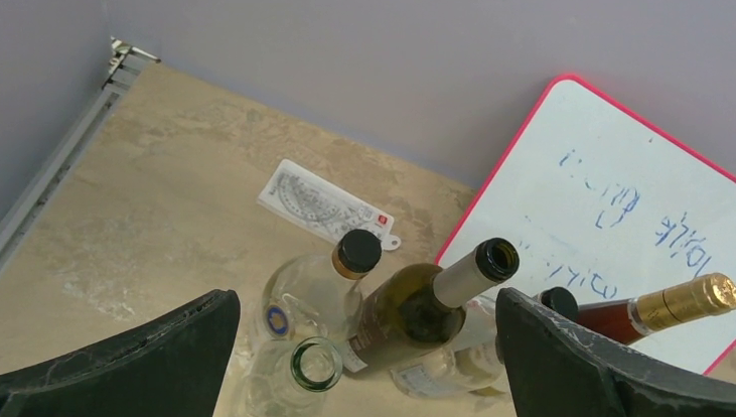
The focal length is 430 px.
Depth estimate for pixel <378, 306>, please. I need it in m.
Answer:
0.365 meters from the camera.
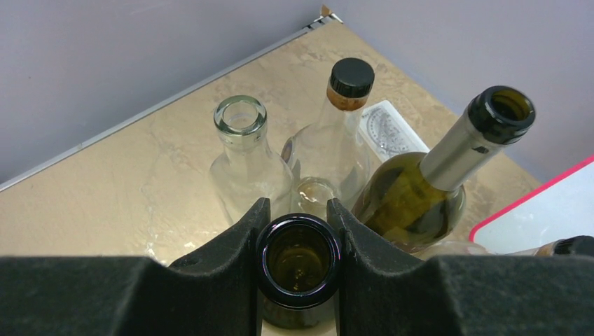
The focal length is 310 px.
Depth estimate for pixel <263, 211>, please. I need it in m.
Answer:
0.125 meters from the camera.
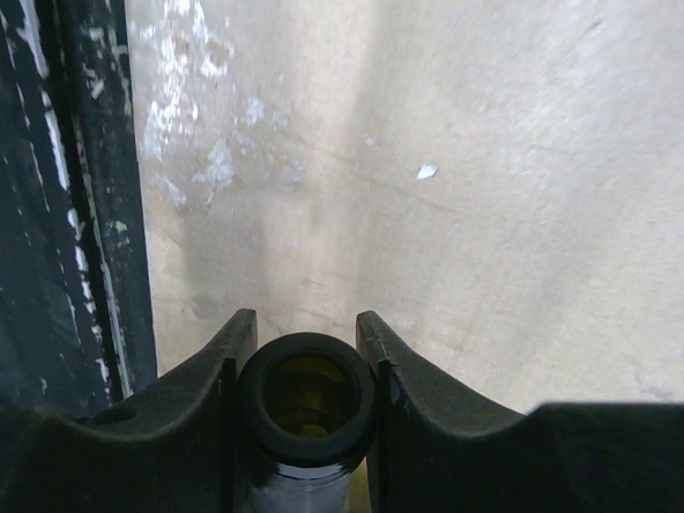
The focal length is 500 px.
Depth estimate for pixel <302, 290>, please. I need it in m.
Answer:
0.202 meters from the camera.
